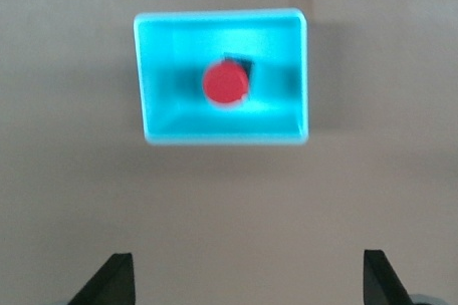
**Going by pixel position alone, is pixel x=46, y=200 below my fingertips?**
No

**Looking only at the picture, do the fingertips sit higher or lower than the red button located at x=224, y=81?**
Lower

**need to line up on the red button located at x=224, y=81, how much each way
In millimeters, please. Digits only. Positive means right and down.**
[-32, -74]

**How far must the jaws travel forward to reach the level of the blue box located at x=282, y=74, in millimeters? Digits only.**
242

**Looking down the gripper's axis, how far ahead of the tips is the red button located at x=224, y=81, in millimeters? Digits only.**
165

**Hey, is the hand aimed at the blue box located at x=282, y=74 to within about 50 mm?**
No

